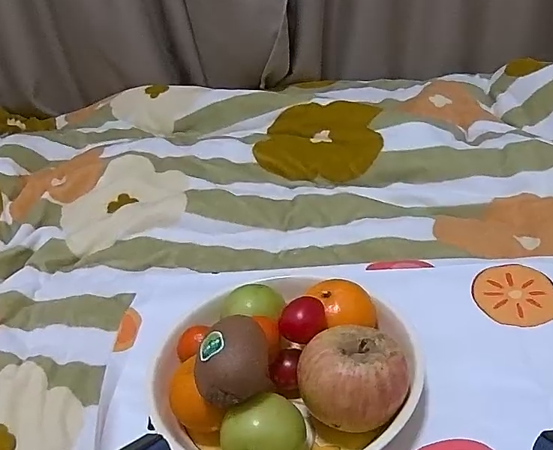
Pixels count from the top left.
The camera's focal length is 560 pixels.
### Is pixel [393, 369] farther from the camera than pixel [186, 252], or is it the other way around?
From the camera's viewpoint, the farther of pixel [393, 369] and pixel [186, 252] is pixel [186, 252].

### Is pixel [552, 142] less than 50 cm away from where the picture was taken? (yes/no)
No

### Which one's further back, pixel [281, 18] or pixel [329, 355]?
Of the pair pixel [281, 18] and pixel [329, 355], the one farther out is pixel [281, 18].

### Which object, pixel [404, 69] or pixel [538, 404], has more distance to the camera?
Of the pair pixel [404, 69] and pixel [538, 404], the one farther out is pixel [404, 69].

